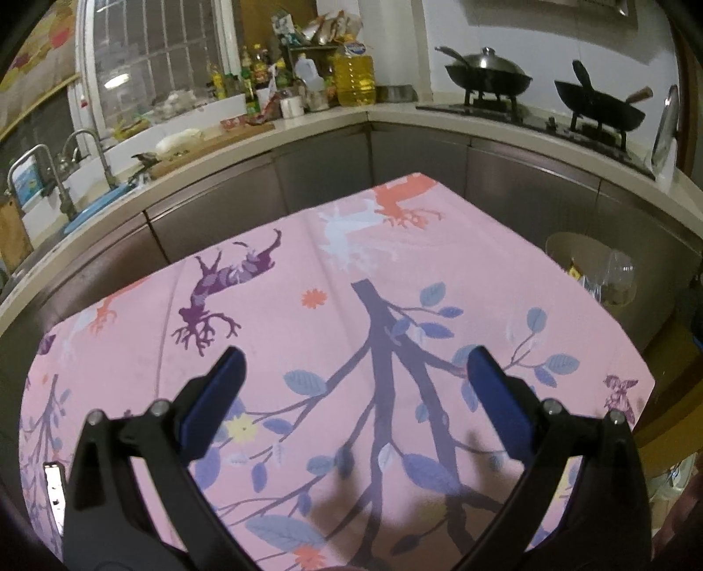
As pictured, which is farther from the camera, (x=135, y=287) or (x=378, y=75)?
(x=378, y=75)

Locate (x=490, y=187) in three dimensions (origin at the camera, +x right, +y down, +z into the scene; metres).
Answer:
(0.366, -0.246, 0.643)

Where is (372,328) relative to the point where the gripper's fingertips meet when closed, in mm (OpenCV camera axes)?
(18, 18, 152)

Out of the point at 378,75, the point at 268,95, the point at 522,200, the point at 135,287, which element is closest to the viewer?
the point at 135,287

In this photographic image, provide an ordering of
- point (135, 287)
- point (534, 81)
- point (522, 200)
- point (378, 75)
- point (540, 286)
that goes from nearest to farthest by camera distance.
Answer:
point (540, 286), point (135, 287), point (522, 200), point (534, 81), point (378, 75)

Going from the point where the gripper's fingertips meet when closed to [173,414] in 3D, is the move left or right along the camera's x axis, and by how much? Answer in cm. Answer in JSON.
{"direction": "left", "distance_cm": 5.7}

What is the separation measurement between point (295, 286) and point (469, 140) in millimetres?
604

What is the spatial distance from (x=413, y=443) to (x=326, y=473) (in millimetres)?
76

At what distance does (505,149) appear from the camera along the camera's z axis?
553 mm

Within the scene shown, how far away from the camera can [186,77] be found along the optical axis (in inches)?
29.57

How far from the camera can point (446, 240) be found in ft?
1.25

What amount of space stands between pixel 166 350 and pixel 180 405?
0.939 feet

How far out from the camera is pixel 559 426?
5.5cm

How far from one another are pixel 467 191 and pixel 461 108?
286mm

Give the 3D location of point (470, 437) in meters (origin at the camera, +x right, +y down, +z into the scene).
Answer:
(0.098, 0.136, 0.188)

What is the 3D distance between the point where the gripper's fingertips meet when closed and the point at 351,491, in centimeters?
14.0

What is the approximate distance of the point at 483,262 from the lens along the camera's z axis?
0.34 meters

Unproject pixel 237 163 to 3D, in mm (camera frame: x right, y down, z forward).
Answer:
(-299, -292, 602)

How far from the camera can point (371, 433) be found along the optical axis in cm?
20.3

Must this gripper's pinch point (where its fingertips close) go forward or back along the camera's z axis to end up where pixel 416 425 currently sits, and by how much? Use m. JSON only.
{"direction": "forward", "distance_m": 0.073}

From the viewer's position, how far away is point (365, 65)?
838 mm

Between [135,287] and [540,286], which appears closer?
[540,286]

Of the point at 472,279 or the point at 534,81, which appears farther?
the point at 534,81

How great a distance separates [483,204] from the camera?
68.8cm

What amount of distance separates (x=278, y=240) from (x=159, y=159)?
67.1cm

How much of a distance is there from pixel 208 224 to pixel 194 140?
1.322 feet

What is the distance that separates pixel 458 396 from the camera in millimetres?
217
